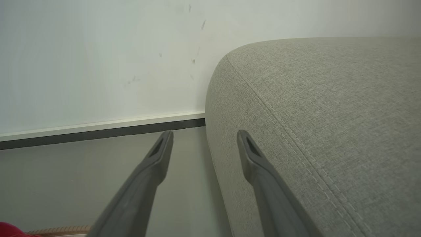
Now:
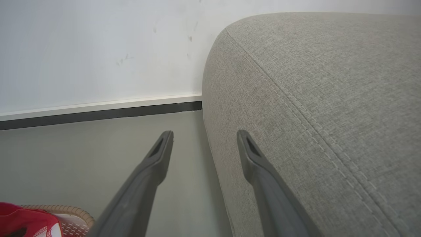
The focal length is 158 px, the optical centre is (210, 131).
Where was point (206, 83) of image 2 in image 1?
[209, 105]
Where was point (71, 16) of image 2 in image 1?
[83, 44]
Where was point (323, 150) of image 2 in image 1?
[316, 181]
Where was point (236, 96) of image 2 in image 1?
[238, 123]
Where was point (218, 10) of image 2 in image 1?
[219, 36]
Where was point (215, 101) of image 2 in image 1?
[218, 124]
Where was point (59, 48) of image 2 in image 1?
[71, 72]
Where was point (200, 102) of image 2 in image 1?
[203, 119]
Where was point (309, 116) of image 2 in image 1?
[304, 148]
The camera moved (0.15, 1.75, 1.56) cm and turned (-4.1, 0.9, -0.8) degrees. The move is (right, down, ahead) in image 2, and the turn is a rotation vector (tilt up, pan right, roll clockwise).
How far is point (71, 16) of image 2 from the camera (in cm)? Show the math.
In image 1: (83, 44)
Lens distortion: too large to triangulate
Depth by eye ≈ 34.0 cm
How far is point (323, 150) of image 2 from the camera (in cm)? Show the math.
In image 1: (316, 181)
Lens distortion: small
Without the rotation = (316, 181) rotated by (4.1, -0.9, 0.8) degrees = (310, 170)
Parallax in y = 170 − 150 = 20 px
Pixels from centre = 170 − 131 = 39 px
Depth = (focal length × move down − pixels from centre × move ahead) / parallax = (158 × 1.75 − 39 × 1.56) / 20 = (276.5 − 60.84) / 20 = 215.66 / 20 = 10.8 cm
